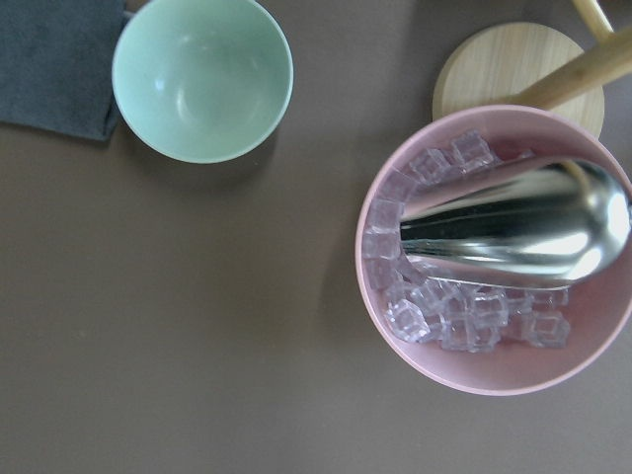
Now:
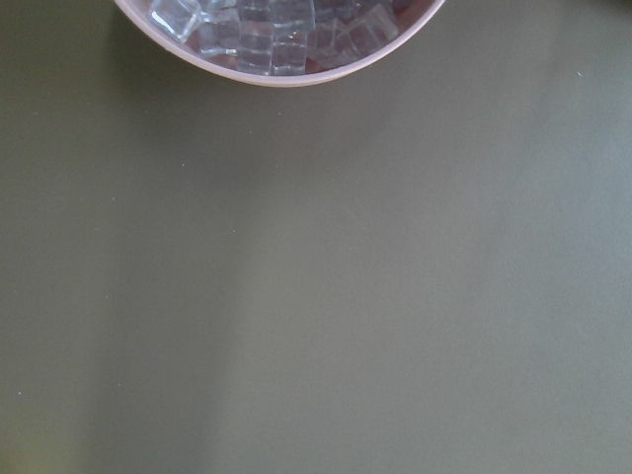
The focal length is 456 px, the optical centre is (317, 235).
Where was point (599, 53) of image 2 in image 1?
out of view
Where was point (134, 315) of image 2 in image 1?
out of view
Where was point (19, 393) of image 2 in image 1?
out of view
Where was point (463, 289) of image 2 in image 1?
out of view
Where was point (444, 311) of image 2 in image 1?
out of view
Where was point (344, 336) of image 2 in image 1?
out of view
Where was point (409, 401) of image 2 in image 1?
out of view
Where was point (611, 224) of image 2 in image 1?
out of view
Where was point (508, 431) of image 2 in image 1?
out of view
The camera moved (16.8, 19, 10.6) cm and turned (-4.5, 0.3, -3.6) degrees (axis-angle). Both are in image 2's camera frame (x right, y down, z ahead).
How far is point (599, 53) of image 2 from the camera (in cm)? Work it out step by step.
Match in image 1: out of view, so can't triangulate
Depth by eye ≈ 31.9 cm
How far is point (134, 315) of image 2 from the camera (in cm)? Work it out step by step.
Match in image 1: out of view, so can't triangulate
Depth by eye ≈ 32.1 cm
